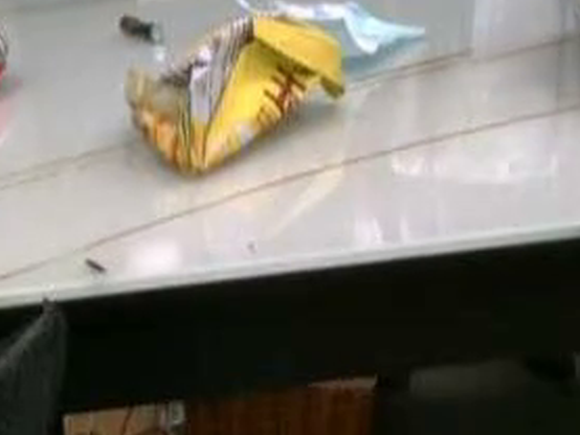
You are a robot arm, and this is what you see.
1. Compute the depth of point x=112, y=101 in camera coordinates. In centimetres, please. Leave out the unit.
37.2
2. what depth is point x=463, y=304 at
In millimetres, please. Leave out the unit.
234
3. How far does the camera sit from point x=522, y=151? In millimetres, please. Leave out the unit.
281
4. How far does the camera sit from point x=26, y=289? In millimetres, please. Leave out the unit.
224
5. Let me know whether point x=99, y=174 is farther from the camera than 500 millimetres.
no
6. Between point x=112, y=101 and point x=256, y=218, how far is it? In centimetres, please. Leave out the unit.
15.4
